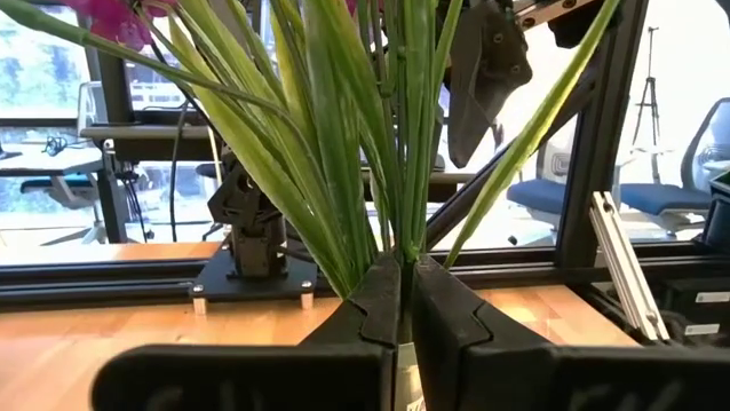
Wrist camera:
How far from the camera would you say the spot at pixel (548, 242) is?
47.1 cm
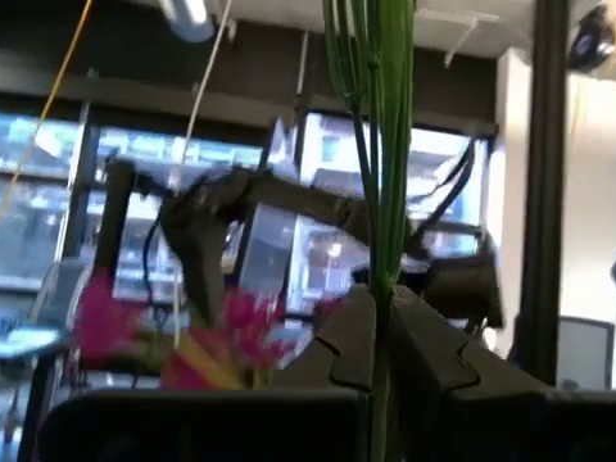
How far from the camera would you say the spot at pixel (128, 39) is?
316.6 cm
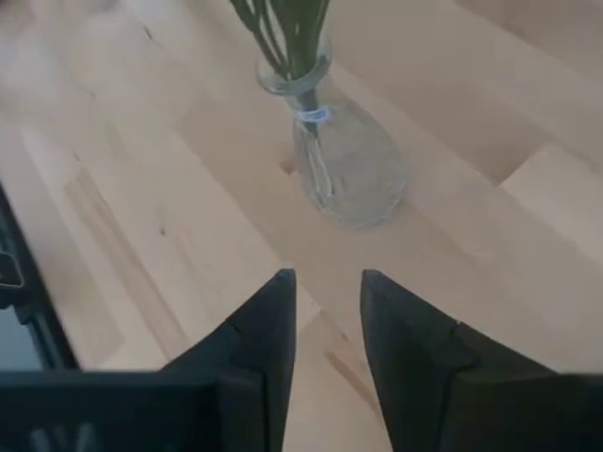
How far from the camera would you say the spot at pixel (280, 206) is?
31.4 cm
